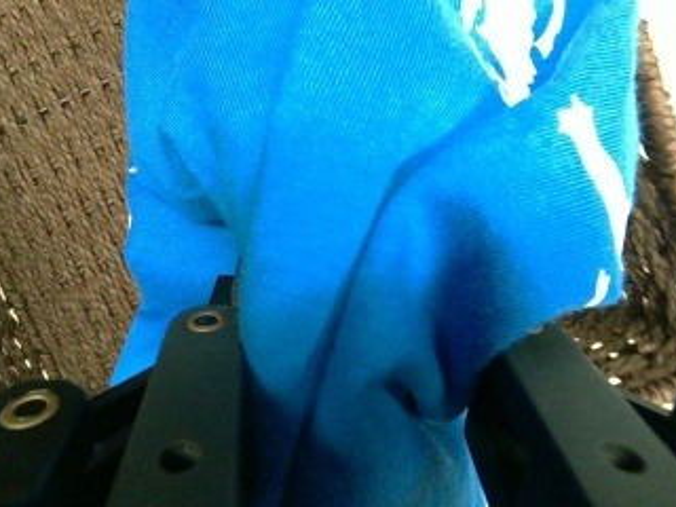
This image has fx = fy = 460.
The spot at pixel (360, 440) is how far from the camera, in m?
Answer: 0.068
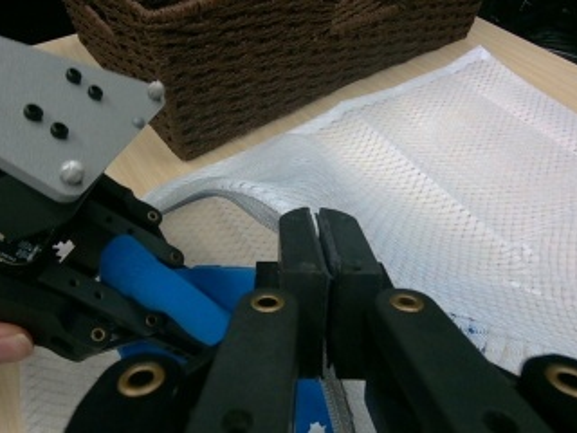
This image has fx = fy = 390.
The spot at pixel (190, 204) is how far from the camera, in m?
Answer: 0.296
